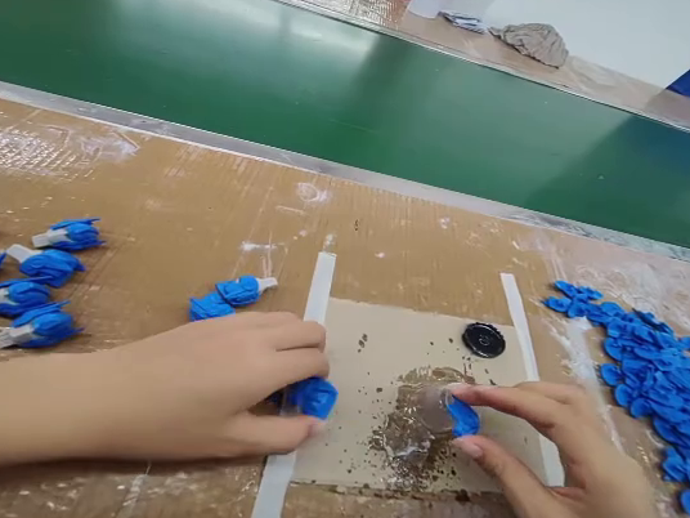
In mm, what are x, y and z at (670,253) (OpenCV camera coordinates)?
(419, -11, 520)

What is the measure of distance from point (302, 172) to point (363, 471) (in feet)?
1.029

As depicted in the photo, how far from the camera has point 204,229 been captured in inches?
12.92

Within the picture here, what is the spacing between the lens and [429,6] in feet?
3.149

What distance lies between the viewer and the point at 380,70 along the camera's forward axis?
1839 mm

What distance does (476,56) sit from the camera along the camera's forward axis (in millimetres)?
826

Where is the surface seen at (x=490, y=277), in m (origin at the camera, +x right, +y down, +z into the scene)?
(0.136, 0.020, 0.388)

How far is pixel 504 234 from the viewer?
0.435 meters

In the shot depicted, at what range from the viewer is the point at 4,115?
1.124 ft

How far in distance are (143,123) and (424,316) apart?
13.89 inches

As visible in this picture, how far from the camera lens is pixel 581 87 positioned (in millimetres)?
941

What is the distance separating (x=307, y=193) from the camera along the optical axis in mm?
384

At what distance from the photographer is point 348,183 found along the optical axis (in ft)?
1.352

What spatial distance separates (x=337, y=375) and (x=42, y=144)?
0.339 meters

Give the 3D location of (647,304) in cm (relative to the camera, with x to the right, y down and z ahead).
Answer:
(31.7, 6.0, 43.4)
